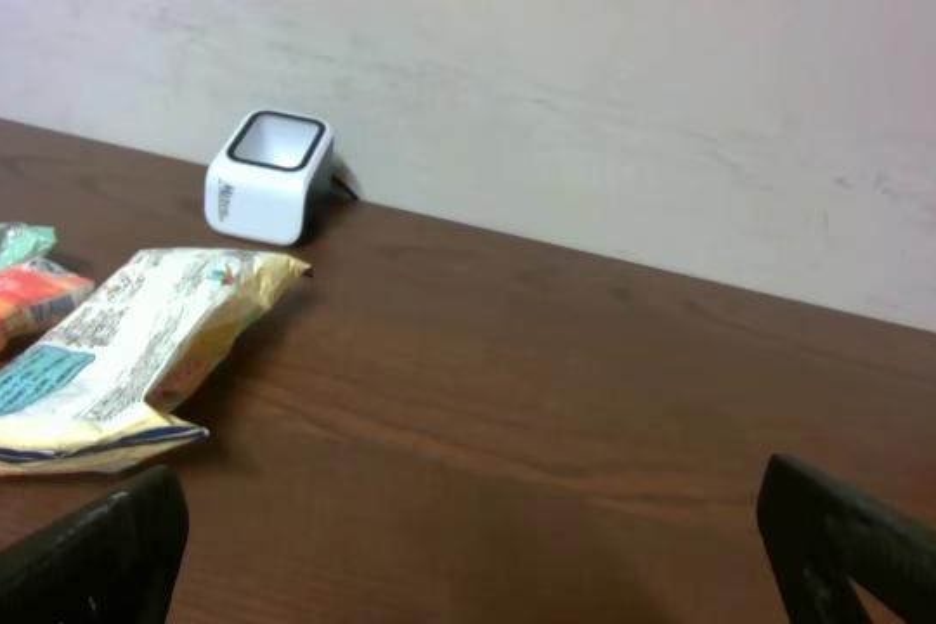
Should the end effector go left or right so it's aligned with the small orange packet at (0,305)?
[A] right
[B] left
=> B
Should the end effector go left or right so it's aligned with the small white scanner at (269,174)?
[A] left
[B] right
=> A
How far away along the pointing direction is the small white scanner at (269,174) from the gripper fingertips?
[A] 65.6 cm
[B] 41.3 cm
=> B
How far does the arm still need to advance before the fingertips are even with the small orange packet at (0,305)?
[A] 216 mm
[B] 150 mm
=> A
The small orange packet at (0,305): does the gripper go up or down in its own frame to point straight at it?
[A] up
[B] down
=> B
